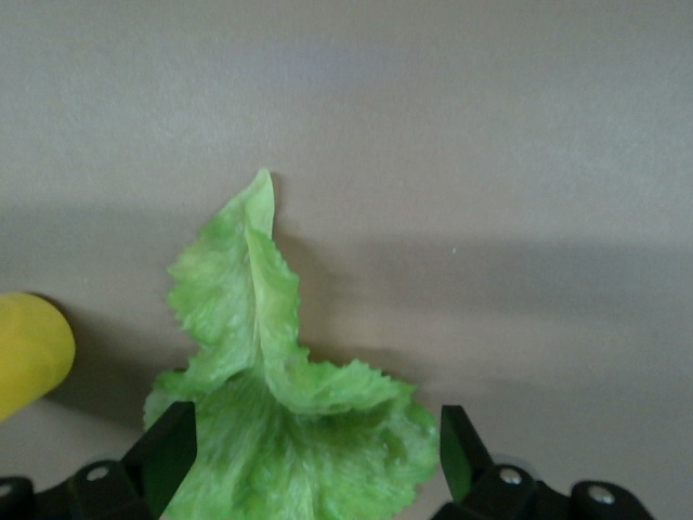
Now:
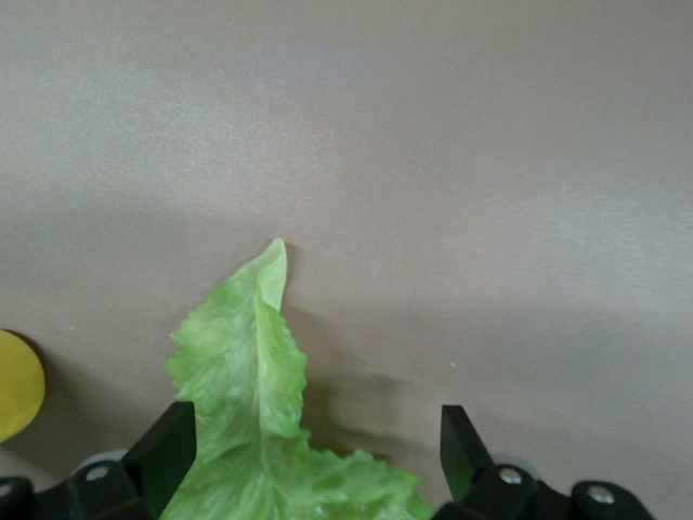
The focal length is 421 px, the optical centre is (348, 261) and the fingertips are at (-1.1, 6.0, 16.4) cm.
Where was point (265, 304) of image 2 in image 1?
[256, 232]
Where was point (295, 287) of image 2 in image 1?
[284, 214]
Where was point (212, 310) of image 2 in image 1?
[206, 244]
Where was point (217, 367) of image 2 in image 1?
[216, 298]
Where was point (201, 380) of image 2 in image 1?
[203, 311]
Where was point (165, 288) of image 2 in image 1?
[163, 228]
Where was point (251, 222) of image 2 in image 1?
[237, 155]
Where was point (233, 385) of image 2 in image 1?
[233, 314]
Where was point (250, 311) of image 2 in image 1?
[243, 242]
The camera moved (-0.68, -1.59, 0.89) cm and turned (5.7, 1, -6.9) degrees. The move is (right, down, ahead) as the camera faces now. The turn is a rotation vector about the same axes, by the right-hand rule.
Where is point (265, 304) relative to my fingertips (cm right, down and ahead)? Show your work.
In image 1: (256, 232)
Lens distortion: small
Without the rotation = (256, 232) rotated by (-5.7, -1, 6.9) degrees = (250, 263)
Disparity in y = 263 - 304 = -41 px
Pixels from centre = 263 - 261 = 2 px
Depth = (focal length * move down - pixels from centre * move ahead) / disparity = (421 * (-1.59) - 2 * 0.89) / (-41) = (-669.39 - 1.78) / (-41) = -671.17 / (-41) = 16.4 cm
Right of the camera = (x - centre x) * depth / focal length = (265 - 348) * 16.4 / 421 = -3.2 cm
Down from the camera = (y - centre y) * depth / focal length = (304 - 261) * 16.4 / 421 = 1.7 cm
Offset = (right, down, depth) - fingertips = (-3.2, 1.7, 16.4) - (-1.1, 6.0, 16.4) = (-2.1, -4.3, 0.0) cm
Between the fingers? no
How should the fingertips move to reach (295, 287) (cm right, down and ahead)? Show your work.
In image 1: (284, 214)
Lens distortion: small
Without the rotation = (284, 214) rotated by (-5.7, -1, 6.9) degrees = (281, 248)
Disparity in y = 248 - 287 = -39 px
Pixels from centre = 248 - 261 = -13 px
Depth = (focal length * move down - pixels from centre * move ahead) / disparity = (421 * (-1.59) - (-13) * 0.89) / (-39) = (-669.39 - (-11.57)) / (-39) = -657.82 / (-39) = 16.9 cm
Right of the camera = (x - centre x) * depth / focal length = (295 - 348) * 16.9 / 421 = -2.1 cm
Down from the camera = (y - centre y) * depth / focal length = (287 - 261) * 16.9 / 421 = 1.0 cm
Offset = (right, down, depth) - fingertips = (-2.1, 1.0, 16.9) - (-1.1, 6.0, 16.4) = (-1.0, -5.0, 0.5) cm
Between the fingers? no
